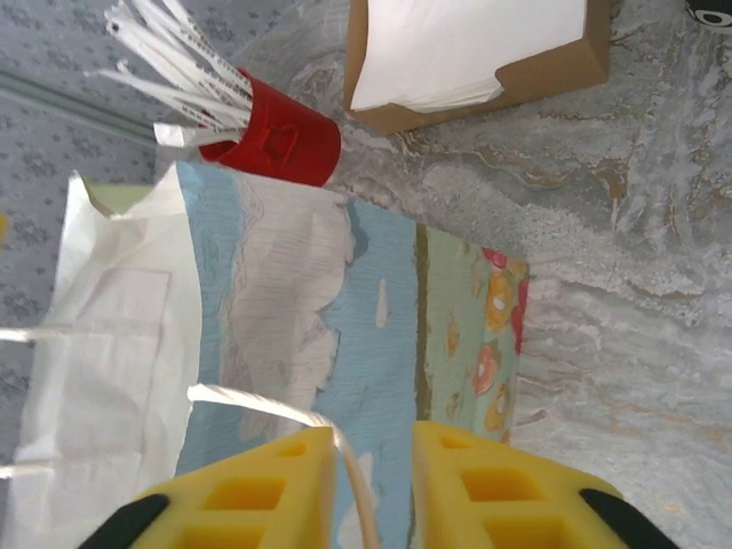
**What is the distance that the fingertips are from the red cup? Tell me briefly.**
About 38.7 centimetres.

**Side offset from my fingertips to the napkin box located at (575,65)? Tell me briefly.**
About 13.9 centimetres to the right.

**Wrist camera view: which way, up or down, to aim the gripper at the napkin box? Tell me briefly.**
Up, in the image.

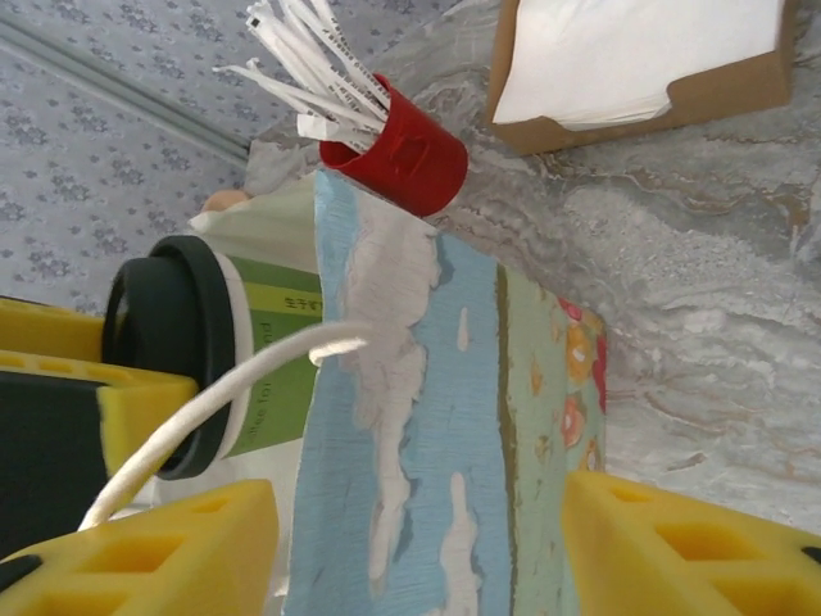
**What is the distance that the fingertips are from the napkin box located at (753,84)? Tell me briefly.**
About 35.5 centimetres.

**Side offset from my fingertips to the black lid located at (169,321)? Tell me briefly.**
About 7.7 centimetres to the left.

